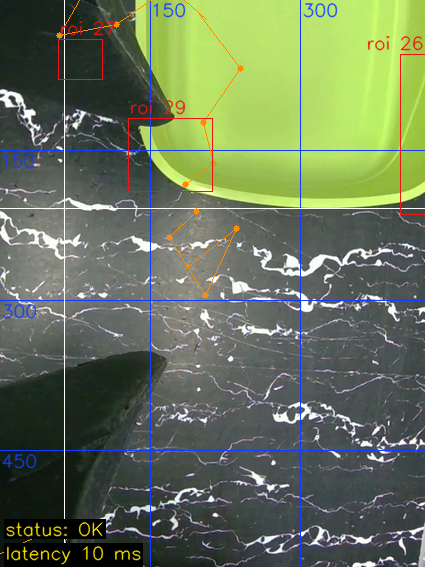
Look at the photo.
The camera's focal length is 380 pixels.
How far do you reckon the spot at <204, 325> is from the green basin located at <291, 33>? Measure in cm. 31.4cm
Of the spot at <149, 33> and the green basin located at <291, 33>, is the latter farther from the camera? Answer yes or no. Yes
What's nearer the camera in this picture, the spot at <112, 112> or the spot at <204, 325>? The spot at <112, 112>
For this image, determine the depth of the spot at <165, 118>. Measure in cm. 13.8cm
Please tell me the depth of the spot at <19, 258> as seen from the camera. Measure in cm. 38.8cm
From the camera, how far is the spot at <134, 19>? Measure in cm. 34.3cm
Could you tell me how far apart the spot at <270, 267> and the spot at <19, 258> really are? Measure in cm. 26.1cm
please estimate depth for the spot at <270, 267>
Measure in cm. 41.2cm
